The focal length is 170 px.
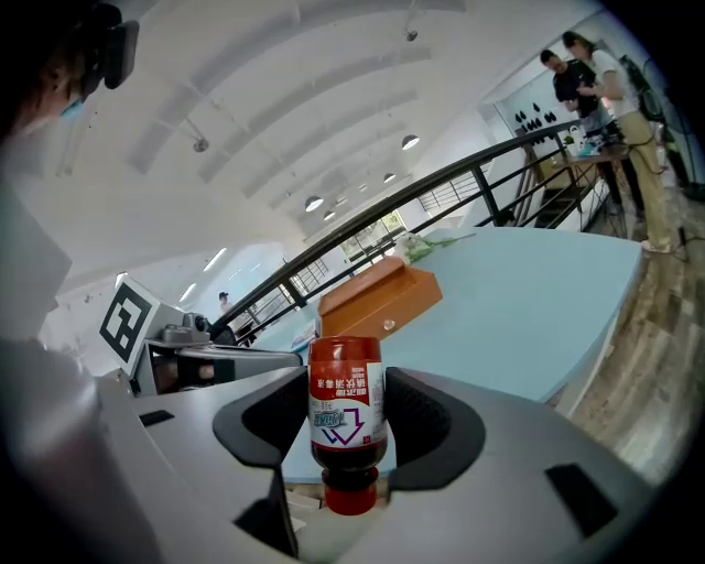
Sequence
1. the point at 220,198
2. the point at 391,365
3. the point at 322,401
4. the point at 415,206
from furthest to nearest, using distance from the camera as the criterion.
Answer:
the point at 415,206 > the point at 220,198 > the point at 391,365 > the point at 322,401

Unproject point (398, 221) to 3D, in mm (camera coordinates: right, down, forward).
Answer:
(1750, -2395, 5886)

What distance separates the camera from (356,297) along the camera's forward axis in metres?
0.40

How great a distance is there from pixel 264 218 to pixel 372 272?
4506 millimetres

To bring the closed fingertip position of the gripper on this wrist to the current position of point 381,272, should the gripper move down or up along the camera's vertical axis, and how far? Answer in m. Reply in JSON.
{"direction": "up", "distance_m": 0.086}

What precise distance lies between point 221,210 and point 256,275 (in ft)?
6.59

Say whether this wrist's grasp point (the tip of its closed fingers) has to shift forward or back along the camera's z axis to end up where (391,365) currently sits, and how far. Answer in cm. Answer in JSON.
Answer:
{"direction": "forward", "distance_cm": 12.3}

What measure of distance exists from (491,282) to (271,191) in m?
4.47

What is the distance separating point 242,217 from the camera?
3.46 meters

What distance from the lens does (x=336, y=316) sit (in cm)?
40.8

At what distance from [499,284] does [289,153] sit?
406.6 centimetres

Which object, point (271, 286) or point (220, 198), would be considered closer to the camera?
point (271, 286)

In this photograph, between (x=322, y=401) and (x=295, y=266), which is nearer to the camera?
(x=322, y=401)

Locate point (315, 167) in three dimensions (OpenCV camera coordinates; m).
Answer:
(-0.872, -2.847, 3.473)

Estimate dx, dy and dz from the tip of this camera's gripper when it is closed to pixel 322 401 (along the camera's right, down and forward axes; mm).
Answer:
(-8, 7, -32)

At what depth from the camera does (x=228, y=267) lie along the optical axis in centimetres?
392.3

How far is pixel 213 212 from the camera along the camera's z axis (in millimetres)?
2715

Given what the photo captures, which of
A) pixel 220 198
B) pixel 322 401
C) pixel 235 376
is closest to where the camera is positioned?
pixel 322 401

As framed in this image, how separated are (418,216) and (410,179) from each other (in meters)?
1.35

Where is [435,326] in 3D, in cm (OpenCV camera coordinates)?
(13.5, 6.6, 24.5)

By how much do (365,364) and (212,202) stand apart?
4104 millimetres

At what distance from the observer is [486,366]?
0.14 metres

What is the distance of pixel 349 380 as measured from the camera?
3.02 inches

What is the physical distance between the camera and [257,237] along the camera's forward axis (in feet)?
12.94

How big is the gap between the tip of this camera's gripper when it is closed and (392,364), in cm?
15.5

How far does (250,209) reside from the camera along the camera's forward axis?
11.391 feet
